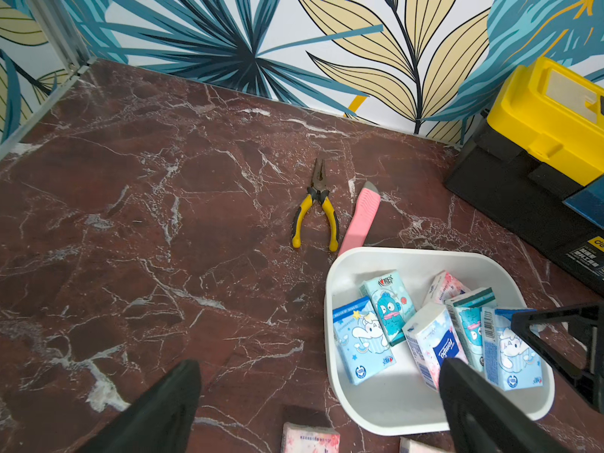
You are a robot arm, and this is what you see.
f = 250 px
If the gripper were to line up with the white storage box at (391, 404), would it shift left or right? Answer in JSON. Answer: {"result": "right"}
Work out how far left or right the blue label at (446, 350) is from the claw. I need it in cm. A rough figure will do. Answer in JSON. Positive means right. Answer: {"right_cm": 14}
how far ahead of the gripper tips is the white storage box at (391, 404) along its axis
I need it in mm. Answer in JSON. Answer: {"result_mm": 100}
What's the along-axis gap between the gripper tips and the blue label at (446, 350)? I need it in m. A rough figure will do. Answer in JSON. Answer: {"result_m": 0.13}
